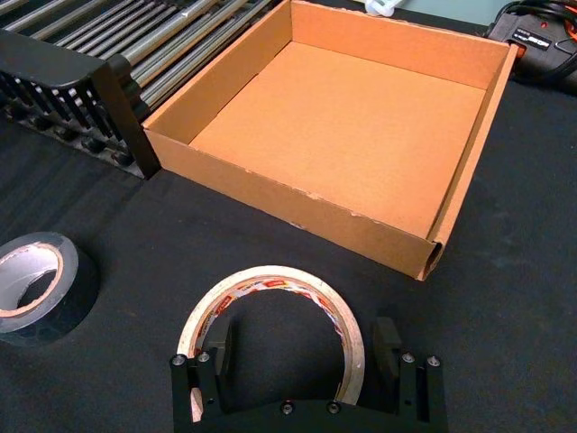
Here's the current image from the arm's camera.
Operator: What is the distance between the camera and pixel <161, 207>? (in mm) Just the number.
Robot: 243
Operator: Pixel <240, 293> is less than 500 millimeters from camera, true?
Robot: Yes
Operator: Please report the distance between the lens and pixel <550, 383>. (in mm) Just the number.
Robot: 166
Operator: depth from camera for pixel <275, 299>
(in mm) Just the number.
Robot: 200
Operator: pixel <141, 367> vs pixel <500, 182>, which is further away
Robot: pixel <500, 182>
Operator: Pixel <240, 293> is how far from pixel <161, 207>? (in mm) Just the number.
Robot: 89
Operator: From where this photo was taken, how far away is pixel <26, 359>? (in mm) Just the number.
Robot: 188
